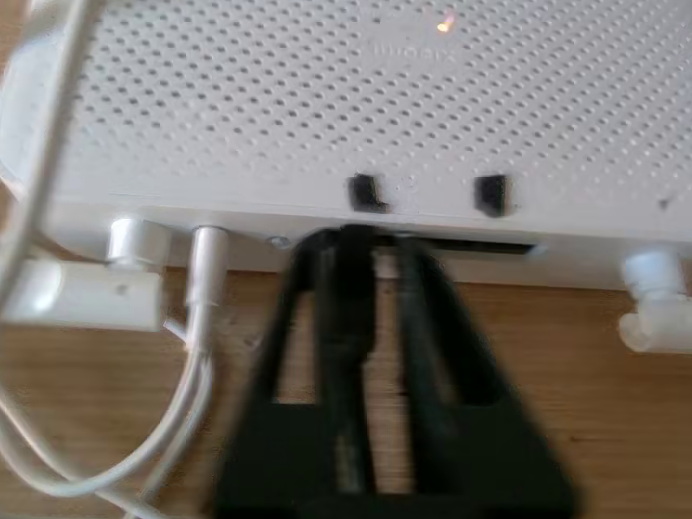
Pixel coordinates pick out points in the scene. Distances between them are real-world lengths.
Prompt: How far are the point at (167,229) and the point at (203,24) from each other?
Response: Approx. 55 millimetres.

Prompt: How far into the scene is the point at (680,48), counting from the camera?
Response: Approx. 155 millimetres.

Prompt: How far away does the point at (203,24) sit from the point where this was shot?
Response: Approx. 134 millimetres.

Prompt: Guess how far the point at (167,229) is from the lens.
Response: Approx. 123 millimetres.

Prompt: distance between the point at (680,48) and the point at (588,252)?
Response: Approx. 71 millimetres.

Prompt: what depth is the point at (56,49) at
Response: Approx. 126 millimetres.

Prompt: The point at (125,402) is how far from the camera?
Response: Approx. 127 millimetres.

